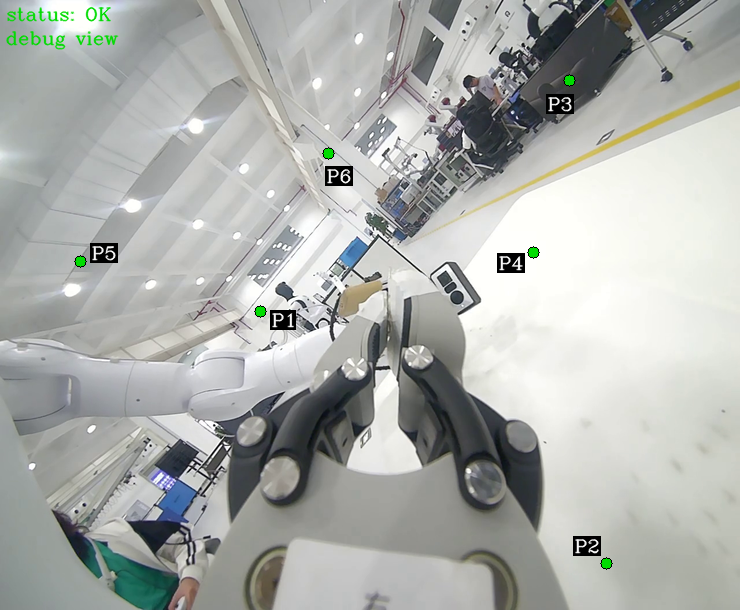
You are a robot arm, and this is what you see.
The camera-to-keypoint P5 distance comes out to 3.19 m.
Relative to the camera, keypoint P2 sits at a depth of 0.14 m.
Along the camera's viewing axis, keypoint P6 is 5.27 m out.
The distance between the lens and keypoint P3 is 2.92 m.
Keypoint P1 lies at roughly 6.31 m from the camera.
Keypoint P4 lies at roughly 0.46 m from the camera.
